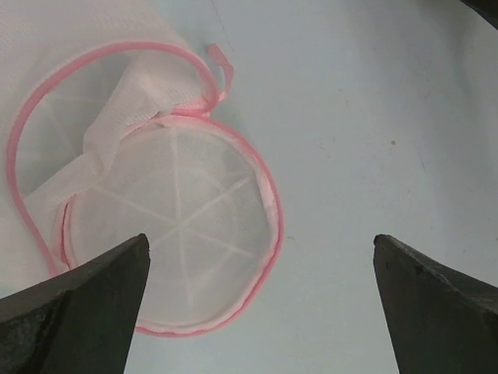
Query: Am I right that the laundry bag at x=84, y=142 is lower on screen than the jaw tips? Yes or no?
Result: no
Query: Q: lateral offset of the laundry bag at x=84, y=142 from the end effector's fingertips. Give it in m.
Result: left: 0.112
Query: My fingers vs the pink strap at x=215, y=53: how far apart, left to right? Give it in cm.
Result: left: 3.7
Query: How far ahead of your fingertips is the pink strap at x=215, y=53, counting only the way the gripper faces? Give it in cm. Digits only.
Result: 21.0
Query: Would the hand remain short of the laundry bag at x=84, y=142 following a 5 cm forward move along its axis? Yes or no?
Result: yes
